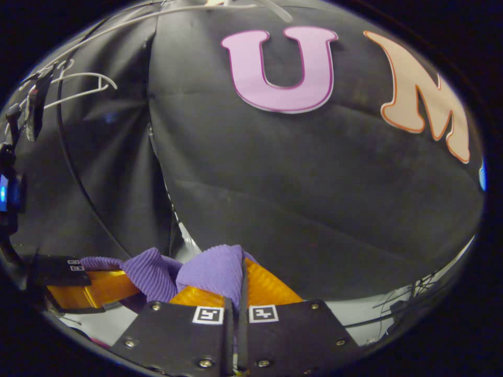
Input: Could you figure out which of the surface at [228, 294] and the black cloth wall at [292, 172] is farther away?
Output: The black cloth wall at [292, 172].
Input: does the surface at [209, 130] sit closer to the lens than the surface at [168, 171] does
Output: Yep.
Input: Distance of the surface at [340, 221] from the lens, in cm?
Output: 42.7 cm.
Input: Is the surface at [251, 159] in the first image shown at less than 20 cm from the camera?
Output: Nope.
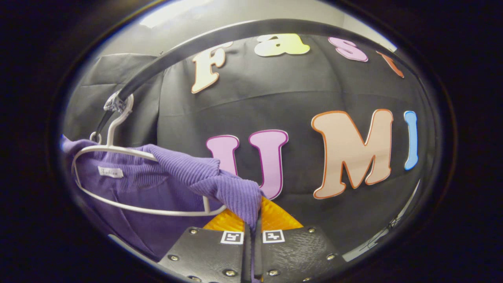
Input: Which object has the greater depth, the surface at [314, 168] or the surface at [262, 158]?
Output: The surface at [262, 158].
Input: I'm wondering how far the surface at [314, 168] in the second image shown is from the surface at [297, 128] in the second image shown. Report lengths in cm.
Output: 15.3 cm.
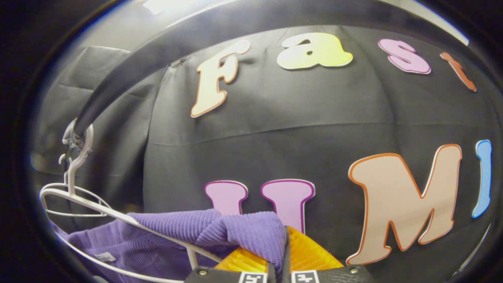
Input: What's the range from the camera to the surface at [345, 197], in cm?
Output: 28.5 cm.
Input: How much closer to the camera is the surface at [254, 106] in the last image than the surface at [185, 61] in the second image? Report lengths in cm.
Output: 10.7 cm.
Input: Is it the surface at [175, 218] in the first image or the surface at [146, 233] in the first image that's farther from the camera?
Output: The surface at [175, 218] in the first image.
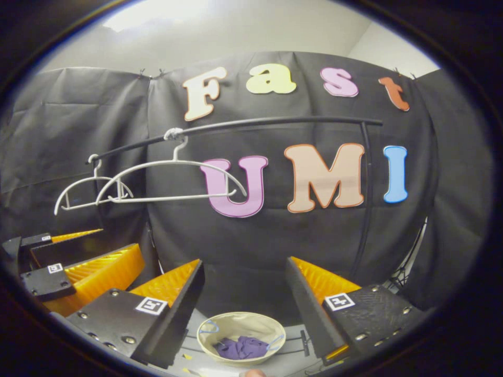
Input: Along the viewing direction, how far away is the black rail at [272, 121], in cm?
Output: 36.3 cm.
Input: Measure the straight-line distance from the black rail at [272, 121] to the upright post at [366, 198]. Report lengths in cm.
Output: 32.3 cm.
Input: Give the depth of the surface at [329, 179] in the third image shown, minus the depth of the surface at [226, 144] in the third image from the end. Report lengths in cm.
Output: -15.5 cm.
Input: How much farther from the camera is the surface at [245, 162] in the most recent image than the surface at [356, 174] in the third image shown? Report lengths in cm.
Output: 47.0 cm.
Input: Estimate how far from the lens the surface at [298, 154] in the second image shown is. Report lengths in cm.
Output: 37.7 cm.
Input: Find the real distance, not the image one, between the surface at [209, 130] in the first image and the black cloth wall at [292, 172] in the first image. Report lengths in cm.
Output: 28.5 cm.
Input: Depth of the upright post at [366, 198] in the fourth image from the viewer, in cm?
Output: 35.8 cm.
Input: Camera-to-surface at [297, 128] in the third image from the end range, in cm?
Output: 37.1 cm.
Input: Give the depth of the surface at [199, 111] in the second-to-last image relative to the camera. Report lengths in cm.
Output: 57.9 cm.
